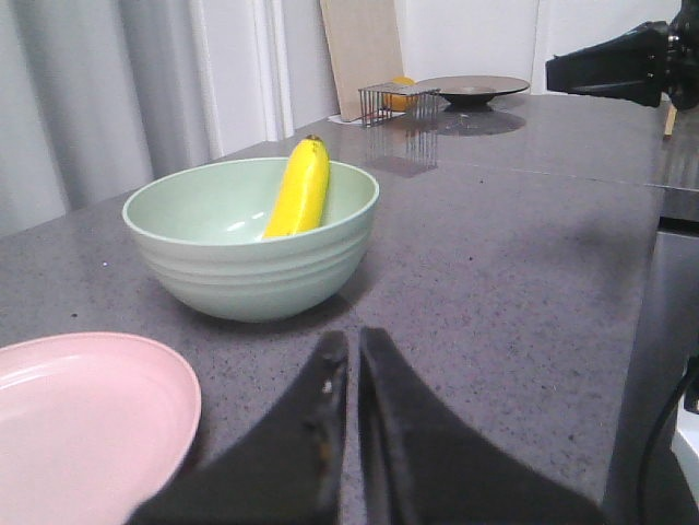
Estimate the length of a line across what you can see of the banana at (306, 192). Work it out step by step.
Physical size ≈ 4.0 cm
Edge pixels: (282, 184), (325, 198)
Size in pixels = sqrt((325 - 282)^2 + (198 - 184)^2) = 45 px
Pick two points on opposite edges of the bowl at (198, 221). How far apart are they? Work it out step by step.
Physical size ≈ 16.5 cm
Edge pixels: (134, 239), (368, 239)
Size in pixels = 368 - 134 = 234 px
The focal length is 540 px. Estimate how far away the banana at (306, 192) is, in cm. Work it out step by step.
Depth = focal length * physical size / size in pixels = 540 * 4.0 / 45 = 48.0 cm
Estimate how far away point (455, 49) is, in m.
1.234
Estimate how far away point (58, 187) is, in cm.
66.1
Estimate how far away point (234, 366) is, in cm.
37.6
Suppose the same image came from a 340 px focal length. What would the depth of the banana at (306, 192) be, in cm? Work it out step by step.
Depth = focal length * physical size / size in pixels = 340 * 4.0 / 45 = 30.2 cm
